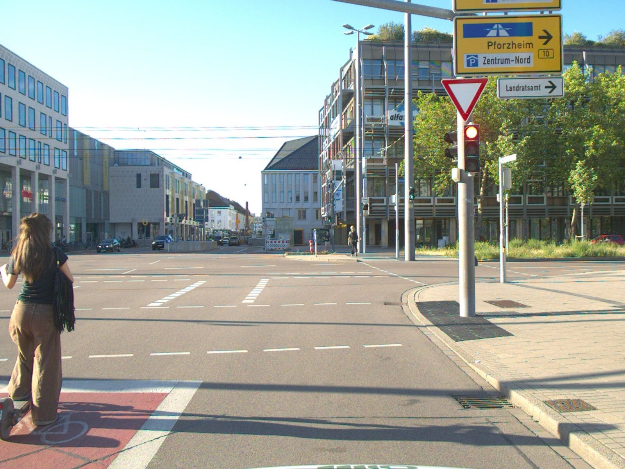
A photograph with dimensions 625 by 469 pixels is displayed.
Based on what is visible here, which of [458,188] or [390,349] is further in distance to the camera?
[458,188]

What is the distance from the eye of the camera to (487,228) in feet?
233

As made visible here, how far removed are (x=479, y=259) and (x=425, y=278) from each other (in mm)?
9406

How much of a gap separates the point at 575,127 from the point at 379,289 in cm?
5865

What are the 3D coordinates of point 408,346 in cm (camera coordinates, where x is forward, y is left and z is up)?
(846, -128, -144)

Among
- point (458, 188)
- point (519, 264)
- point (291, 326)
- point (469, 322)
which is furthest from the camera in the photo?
point (458, 188)

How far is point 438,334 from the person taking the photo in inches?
370

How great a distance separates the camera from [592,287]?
15906 millimetres

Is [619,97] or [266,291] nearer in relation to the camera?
[266,291]

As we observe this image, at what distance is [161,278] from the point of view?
20.8 m

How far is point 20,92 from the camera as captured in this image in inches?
2853

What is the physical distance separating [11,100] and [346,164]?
3780cm

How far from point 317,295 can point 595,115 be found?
5778 centimetres

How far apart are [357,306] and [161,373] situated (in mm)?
6656

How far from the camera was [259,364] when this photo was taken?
747cm

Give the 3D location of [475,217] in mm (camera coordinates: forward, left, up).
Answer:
(70934, -18508, 1807)

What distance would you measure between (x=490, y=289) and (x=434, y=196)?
2011 inches

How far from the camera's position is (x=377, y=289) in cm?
1638

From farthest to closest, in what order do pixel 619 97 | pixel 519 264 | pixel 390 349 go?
pixel 619 97 → pixel 519 264 → pixel 390 349

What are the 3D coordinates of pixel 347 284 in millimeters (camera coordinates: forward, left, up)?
(18045, -994, -1371)

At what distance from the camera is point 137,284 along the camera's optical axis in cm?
1863

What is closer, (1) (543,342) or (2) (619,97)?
(1) (543,342)

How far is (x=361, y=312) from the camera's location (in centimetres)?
1187
